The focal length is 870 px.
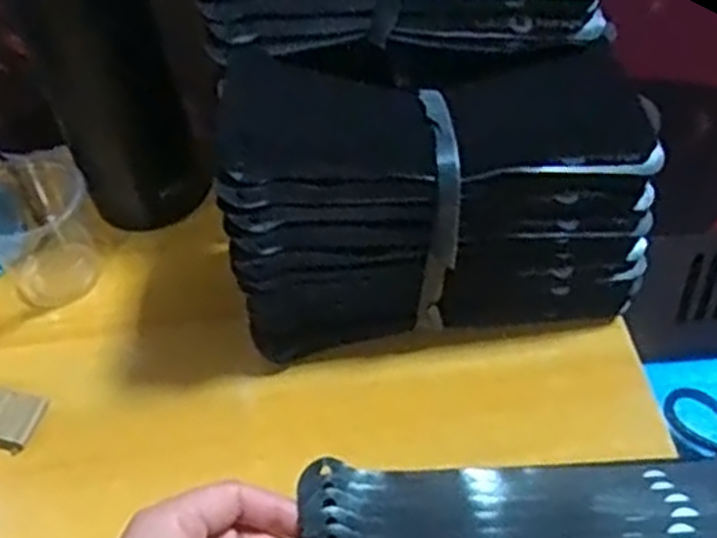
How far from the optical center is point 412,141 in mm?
428

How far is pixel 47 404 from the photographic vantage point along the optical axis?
45.9cm

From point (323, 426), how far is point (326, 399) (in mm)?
16

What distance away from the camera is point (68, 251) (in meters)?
0.533

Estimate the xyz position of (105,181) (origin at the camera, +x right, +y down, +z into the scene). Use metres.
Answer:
(-0.156, -0.054, 0.546)

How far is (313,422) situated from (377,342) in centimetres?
5.4

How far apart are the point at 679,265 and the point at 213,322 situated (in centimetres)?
62.4

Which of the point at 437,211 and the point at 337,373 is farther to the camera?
the point at 337,373

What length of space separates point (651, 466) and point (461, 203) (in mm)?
149

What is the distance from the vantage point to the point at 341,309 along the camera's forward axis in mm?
447

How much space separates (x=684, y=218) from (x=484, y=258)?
38.1cm

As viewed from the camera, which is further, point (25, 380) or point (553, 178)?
point (25, 380)

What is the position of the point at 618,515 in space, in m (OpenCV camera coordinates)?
(0.112, 0.106, 0.369)

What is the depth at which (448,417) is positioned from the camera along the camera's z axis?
441mm

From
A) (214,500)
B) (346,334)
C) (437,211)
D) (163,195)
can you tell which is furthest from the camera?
(163,195)

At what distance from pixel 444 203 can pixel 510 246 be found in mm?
48

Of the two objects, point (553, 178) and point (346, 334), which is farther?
point (346, 334)

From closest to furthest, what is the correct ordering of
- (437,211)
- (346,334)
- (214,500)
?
1. (214,500)
2. (437,211)
3. (346,334)

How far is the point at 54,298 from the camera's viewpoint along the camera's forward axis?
0.516 metres

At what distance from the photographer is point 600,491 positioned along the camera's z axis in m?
0.379

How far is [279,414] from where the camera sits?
449 millimetres

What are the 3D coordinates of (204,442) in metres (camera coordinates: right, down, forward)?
(-0.077, 0.087, 0.441)

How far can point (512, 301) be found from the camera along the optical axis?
0.462 m
